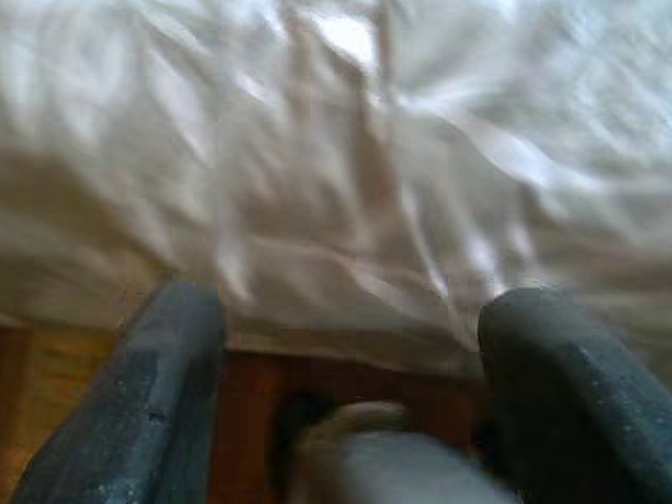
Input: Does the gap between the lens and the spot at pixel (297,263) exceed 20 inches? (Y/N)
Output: N
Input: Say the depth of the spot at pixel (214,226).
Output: The spot at pixel (214,226) sits about 24.8 centimetres away.
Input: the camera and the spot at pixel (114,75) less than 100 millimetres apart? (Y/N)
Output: N
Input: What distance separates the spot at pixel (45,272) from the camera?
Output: 26.0 centimetres or so.
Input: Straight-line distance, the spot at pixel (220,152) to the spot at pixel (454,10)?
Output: Around 11.5 centimetres.
